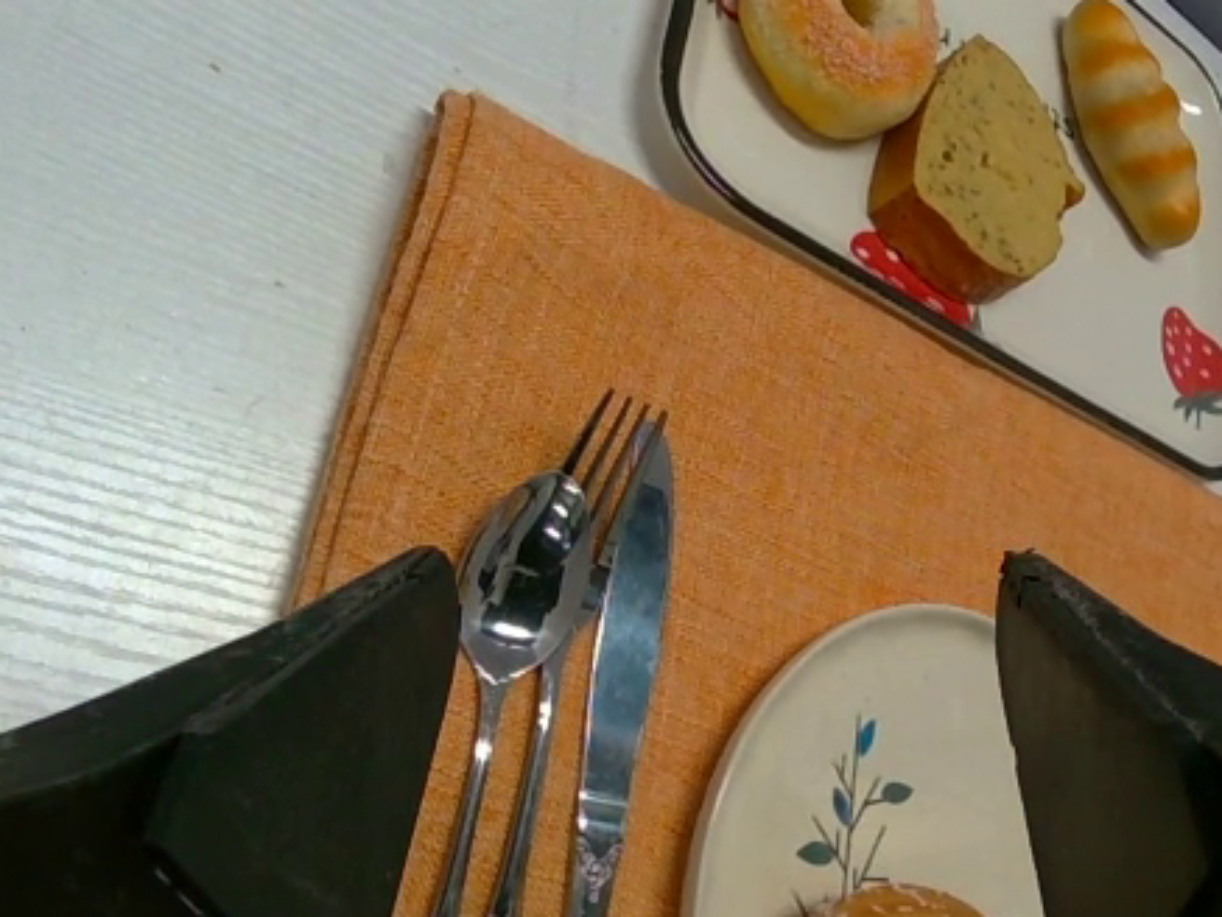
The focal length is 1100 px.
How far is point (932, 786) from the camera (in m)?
0.362
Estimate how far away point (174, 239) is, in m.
0.269
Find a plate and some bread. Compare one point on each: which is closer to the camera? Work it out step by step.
Plate: at (879, 728), depth ~ 35.4 cm
Bread: at (1128, 113), depth ~ 53.0 cm
Compare the depths: 35.4 < 53.0
Closer: plate
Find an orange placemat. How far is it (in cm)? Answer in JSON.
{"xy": [859, 468], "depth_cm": 38.2}
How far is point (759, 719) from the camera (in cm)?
32.1
